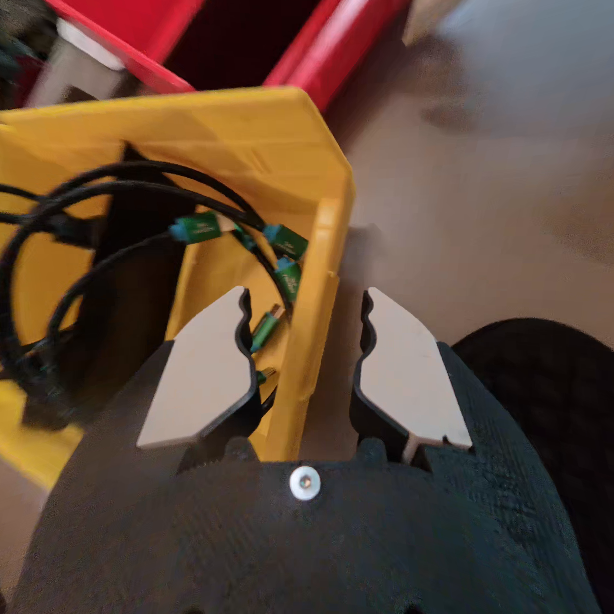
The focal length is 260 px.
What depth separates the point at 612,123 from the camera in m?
0.16

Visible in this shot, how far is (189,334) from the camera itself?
0.09 m

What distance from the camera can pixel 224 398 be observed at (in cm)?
7.0

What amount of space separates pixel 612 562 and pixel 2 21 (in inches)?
145.41

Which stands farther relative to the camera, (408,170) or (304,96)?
(408,170)

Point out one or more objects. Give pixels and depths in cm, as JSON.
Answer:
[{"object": "yellow bin", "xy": [239, 139], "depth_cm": 14.4}, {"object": "red bin", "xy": [315, 63], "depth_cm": 16.6}, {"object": "black divider", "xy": [133, 265], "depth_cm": 19.2}]

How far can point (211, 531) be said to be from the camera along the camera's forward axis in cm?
4.4

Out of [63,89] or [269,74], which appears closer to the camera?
[269,74]

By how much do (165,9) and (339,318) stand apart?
411mm

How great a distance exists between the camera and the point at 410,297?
0.18m

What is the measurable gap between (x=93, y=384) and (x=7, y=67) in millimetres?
2117

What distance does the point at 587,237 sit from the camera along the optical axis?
0.15 meters

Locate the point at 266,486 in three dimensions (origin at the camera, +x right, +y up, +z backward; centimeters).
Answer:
(-0.8, -3.4, -4.9)

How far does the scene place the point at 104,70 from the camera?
1.063ft

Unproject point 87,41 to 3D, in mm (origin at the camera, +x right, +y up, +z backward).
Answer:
(-285, 345, -334)

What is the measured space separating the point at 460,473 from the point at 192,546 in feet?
0.17

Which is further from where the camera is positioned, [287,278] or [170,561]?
[287,278]

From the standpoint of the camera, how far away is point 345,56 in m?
0.18
